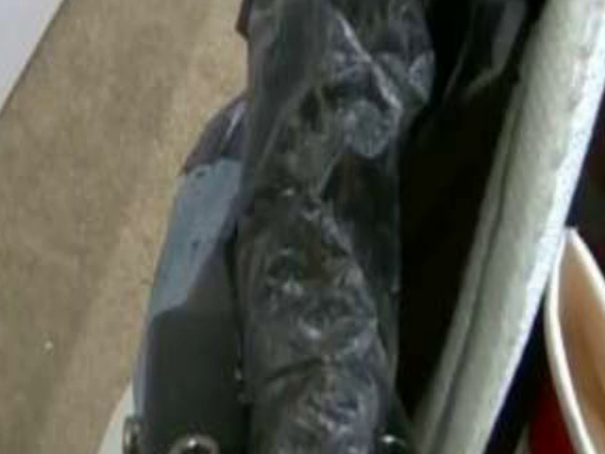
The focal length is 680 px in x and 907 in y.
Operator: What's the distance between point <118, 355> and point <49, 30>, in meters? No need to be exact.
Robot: ~0.29 m
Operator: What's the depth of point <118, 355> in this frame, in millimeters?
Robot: ~537 mm
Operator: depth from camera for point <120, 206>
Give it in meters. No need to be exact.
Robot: ~0.60 m
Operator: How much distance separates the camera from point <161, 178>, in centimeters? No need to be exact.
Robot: ~63 cm
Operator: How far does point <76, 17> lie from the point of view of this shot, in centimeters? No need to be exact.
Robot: ~69 cm
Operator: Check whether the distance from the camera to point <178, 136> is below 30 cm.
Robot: no
